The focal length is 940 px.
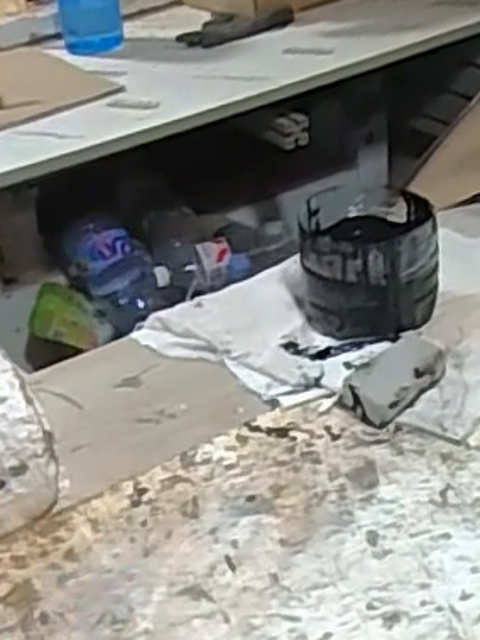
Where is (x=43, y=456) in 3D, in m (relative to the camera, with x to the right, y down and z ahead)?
(-0.119, 0.083, 0.561)

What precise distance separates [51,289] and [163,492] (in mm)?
1073

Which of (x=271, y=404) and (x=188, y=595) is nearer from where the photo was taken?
(x=188, y=595)

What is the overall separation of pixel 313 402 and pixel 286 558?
0.143 m

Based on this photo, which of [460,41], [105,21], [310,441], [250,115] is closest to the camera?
[310,441]

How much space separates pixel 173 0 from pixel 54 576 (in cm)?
149.2

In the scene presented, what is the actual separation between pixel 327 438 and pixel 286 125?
2.895 feet

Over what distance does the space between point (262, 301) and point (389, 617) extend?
32.1 centimetres

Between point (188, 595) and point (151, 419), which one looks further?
point (151, 419)

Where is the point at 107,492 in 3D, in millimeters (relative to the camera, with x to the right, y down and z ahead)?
(-87, 113, 611)

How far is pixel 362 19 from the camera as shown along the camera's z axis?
167.2 cm

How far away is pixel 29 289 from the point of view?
1695 mm

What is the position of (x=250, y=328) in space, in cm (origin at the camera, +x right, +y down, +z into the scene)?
(0.8, 0.7, 74.6)

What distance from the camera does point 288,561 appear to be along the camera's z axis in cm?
54.7

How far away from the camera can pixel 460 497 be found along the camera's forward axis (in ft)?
1.915

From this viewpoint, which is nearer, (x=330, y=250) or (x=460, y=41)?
(x=330, y=250)

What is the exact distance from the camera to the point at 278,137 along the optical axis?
1471 mm

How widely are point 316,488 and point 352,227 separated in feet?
0.864

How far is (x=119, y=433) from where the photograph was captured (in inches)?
26.56

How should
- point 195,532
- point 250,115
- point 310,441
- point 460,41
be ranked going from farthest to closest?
point 460,41
point 250,115
point 310,441
point 195,532

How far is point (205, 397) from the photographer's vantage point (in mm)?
696

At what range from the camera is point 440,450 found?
2.028ft

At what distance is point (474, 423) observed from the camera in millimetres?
633
